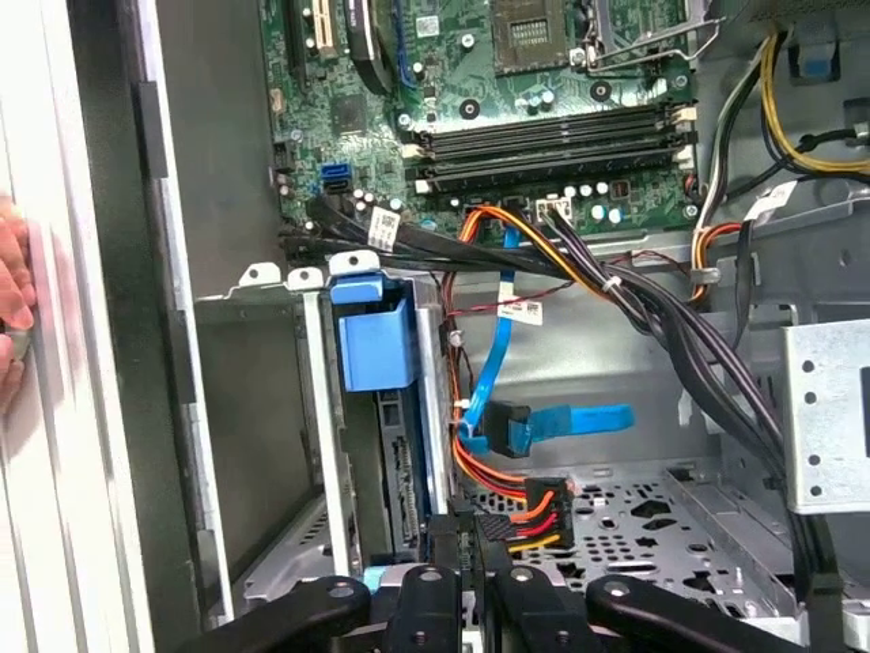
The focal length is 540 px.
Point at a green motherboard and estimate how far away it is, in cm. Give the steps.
Location: (487, 75)
Opposite edges: (272, 116), (672, 116)
Span in pixels = 672 - 272 = 400 px
Real span ~ 23.0 cm
Depth = focal length * real span / span in pixels = 540 * 23.0 / 400 = 31.1 cm
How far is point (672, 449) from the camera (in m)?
0.33
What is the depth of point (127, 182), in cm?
17.4
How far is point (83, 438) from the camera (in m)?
0.38
